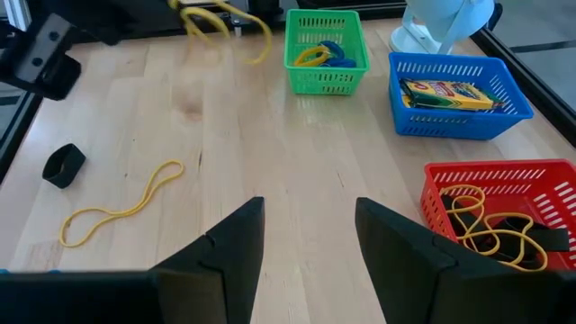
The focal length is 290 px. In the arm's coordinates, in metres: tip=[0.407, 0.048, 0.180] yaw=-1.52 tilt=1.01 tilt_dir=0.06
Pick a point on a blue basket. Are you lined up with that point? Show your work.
Blue basket: at (481, 71)
Where the gripper would land if it went straight down: (301, 311)
Gap right in the picture ≈ 0.258 m
Gap up in the picture ≈ 0.296 m
Picture right, in the arm's axes = (cos(yaw), sin(yaw)) = (cos(-1.52), sin(-1.52)) = (0.051, -0.999)
Picture up, in the arm's axes = (-sin(yaw), cos(yaw)) = (0.999, 0.051)
Move = gap right × picture right + gap up × picture up = 0.258 × (0.051, -0.999) + 0.296 × (0.999, 0.051) = (0.309, -0.243) m
Goal = tip + move = (0.407, 0.048) + (0.309, -0.243) = (0.716, -0.195) m
Length of the move = √(0.309² + (-0.243)²) = 0.393 m
Lined up (within 0.02 m)? 0.393 ≥ 0.02, so no
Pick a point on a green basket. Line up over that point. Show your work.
Green basket: at (315, 26)
Where the gripper would land if it went straight down: (301, 311)
Gap right in the picture ≈ 0.032 m
Gap up in the picture ≈ 0.421 m
Picture right, in the arm's axes = (cos(yaw), sin(yaw)) = (cos(-1.52), sin(-1.52)) = (0.051, -0.999)
Picture up, in the arm's axes = (-sin(yaw), cos(yaw)) = (0.999, 0.051)
Move = gap right × picture right + gap up × picture up = 0.032 × (0.051, -0.999) + 0.421 × (0.999, 0.051) = (0.422, -0.010) m
Goal = tip + move = (0.407, 0.048) + (0.422, -0.010) = (0.829, 0.038) m
Length of the move = √(0.422² + (-0.010)²) = 0.422 m
Lined up to begin with (within 0.02 m)? 0.422 ≥ 0.02, so no
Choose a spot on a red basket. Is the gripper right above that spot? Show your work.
Red basket: at (528, 185)
Where the gripper would land if it went straight down: (301, 311)
Gap right in the picture ≈ 0.254 m
Gap up in the picture ≈ 0.122 m
Picture right, in the arm's axes = (cos(yaw), sin(yaw)) = (cos(-1.52), sin(-1.52)) = (0.051, -0.999)
Picture up, in the arm's axes = (-sin(yaw), cos(yaw)) = (0.999, 0.051)
Move = gap right × picture right + gap up × picture up = 0.254 × (0.051, -0.999) + 0.122 × (0.999, 0.051) = (0.135, -0.248) m
Goal = tip + move = (0.407, 0.048) + (0.135, -0.248) = (0.542, -0.200) m
Length of the move = √(0.135² + (-0.248)²) = 0.282 m
Lined up (within 0.02 m)? 0.282 ≥ 0.02, so no
